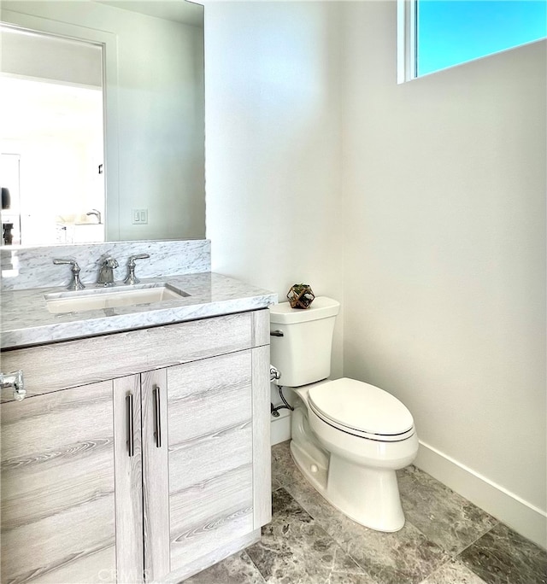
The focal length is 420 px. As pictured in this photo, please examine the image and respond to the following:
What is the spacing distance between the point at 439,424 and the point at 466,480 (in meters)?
0.23

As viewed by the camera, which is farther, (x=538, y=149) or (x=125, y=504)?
(x=538, y=149)

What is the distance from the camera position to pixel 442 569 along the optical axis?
1381mm

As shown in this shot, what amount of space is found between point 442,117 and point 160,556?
184 cm

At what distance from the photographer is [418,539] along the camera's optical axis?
1.51m

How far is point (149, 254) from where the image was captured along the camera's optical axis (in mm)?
1680

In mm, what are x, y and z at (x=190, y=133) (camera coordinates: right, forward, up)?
(-348, 1768, 662)

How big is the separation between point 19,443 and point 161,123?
128 centimetres

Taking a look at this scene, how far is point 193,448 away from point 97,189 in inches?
39.9

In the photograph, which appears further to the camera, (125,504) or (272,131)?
(272,131)

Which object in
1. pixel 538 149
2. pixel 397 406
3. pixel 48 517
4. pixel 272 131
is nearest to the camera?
pixel 48 517

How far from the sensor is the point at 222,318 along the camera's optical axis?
127cm

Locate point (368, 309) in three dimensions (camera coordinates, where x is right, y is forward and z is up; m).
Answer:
(0.48, 2.12, -0.09)

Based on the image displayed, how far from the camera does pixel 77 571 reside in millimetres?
1131

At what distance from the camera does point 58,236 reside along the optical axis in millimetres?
1522

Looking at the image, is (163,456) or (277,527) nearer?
(163,456)

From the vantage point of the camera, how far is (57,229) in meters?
1.52

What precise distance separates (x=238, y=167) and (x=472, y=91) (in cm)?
96

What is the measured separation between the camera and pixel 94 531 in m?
1.14

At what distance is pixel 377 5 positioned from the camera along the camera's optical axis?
194 cm

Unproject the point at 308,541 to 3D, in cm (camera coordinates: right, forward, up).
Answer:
(13, 150, -89)

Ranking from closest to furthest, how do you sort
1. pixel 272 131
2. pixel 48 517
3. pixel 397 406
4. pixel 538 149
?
pixel 48 517, pixel 538 149, pixel 397 406, pixel 272 131

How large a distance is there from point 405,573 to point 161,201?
1.61 meters
